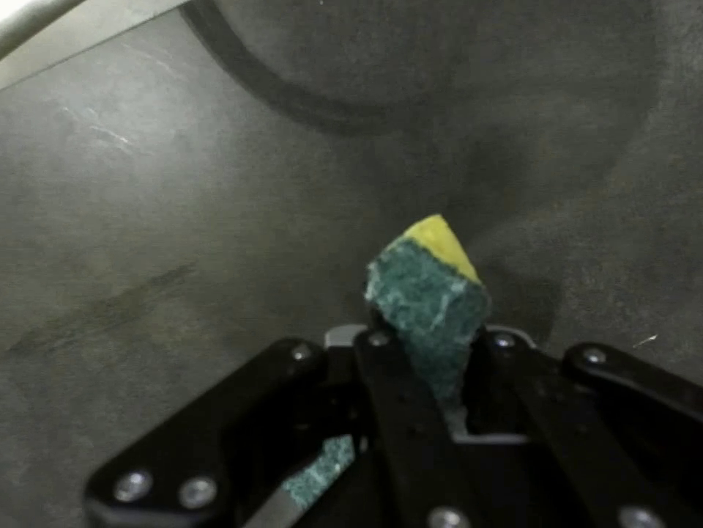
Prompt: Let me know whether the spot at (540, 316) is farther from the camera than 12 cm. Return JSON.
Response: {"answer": true}

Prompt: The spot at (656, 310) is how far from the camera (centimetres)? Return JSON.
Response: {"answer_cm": 23}

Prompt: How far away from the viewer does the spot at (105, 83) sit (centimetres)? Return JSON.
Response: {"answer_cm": 21}

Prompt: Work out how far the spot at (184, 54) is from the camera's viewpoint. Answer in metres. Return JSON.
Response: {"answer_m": 0.20}

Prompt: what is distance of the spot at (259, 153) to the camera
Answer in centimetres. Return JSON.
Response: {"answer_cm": 21}

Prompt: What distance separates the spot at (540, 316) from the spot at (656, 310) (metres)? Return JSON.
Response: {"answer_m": 0.04}

